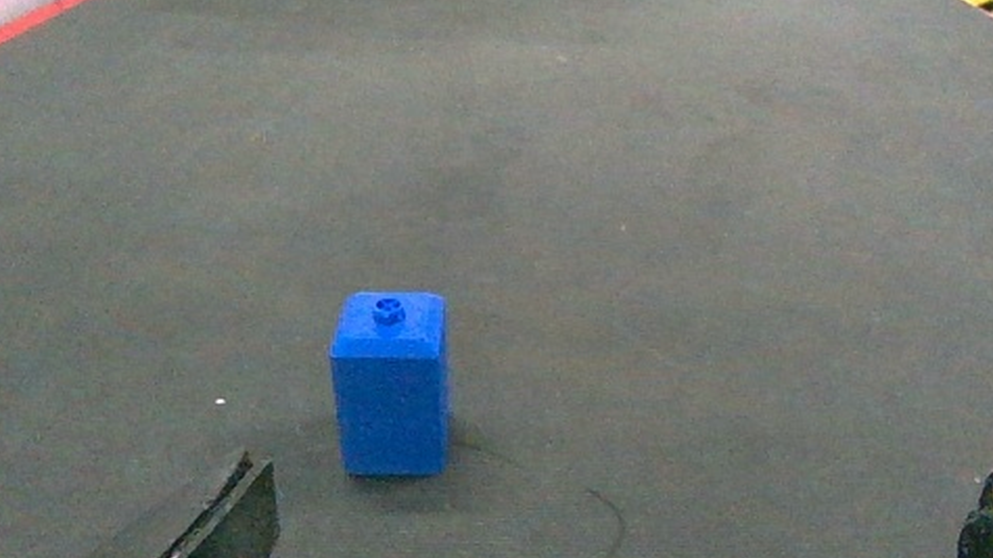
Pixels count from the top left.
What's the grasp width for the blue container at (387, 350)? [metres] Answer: My estimate is 0.047 m.
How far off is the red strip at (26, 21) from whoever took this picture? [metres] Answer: Its depth is about 1.010 m.
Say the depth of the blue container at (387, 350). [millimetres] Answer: Depth: 352 mm.
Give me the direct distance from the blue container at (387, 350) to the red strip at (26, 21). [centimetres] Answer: Just about 93.5 cm.
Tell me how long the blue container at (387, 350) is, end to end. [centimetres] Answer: Looks like 8.3 cm.
